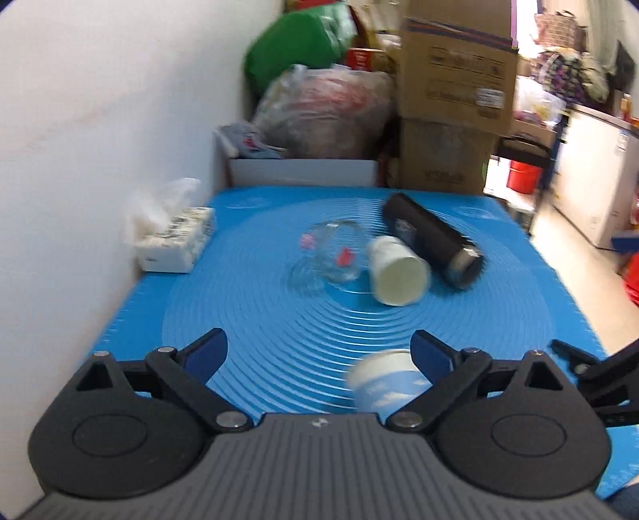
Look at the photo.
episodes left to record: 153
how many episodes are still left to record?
153 episodes

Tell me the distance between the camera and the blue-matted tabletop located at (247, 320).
Roughly 0.341 meters

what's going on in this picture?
a black gripper is facing a blue-covered table with cups, a dark bottle and a tissue box on it, with cardboard boxes and bags piled up behind.

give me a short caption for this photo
a robot gripper reaching over a blue table with cups and a bottle.

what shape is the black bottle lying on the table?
it's a long cylinder.

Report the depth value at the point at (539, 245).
Roughly 1.337 meters

